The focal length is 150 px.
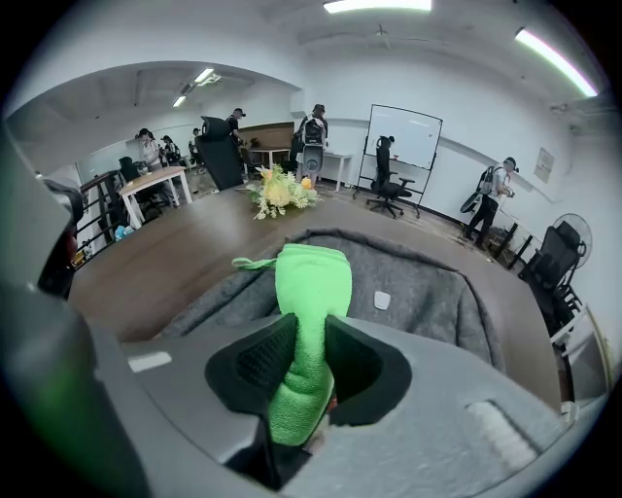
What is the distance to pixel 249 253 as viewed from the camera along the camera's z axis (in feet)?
0.83

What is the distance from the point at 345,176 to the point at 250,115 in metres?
3.32

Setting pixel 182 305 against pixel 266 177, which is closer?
pixel 182 305

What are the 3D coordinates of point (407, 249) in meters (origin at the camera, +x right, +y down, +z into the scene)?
(0.143, 0.011, 0.197)

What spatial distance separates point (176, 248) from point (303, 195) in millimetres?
337

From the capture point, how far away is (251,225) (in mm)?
328

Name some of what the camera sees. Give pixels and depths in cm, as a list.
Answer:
- bright green cloth [313, 277]: 11.1 cm

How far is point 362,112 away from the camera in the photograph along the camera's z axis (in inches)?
83.21

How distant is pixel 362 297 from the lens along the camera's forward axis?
16.3 cm

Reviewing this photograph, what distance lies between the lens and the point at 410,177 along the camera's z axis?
2.25 metres

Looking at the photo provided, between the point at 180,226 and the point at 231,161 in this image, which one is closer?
the point at 180,226

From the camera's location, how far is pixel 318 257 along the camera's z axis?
0.399ft

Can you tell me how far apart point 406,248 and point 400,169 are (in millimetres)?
2868

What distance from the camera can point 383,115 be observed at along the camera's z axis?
1.79m

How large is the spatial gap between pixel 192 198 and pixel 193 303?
10.928 feet

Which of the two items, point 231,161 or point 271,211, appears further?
point 231,161

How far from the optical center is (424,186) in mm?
2179

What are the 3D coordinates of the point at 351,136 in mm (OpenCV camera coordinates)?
(774, -2102, 2499)
